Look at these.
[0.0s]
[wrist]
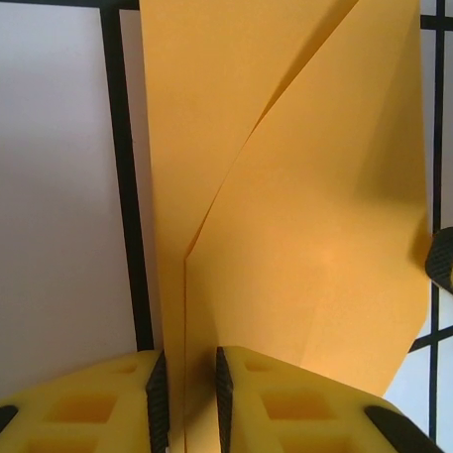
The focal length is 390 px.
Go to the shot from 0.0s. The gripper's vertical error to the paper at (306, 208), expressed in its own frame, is 3.0 centimetres up.
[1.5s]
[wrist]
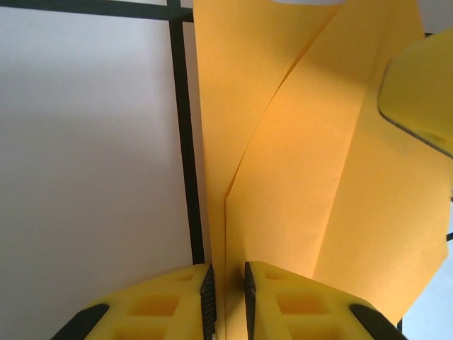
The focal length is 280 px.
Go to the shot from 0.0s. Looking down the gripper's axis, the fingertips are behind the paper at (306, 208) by 2.3 centimetres.
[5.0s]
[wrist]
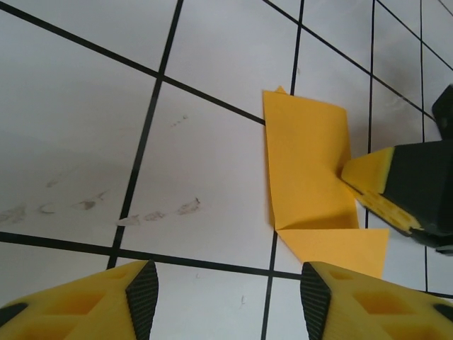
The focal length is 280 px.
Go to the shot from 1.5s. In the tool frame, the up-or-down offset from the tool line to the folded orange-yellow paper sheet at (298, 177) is 2.7 centimetres up.
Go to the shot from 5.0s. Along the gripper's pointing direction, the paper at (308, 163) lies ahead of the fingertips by 12.8 centimetres.
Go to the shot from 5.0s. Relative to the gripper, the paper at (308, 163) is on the right.
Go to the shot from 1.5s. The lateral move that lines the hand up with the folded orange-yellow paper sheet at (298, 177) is 2.4 centimetres right.
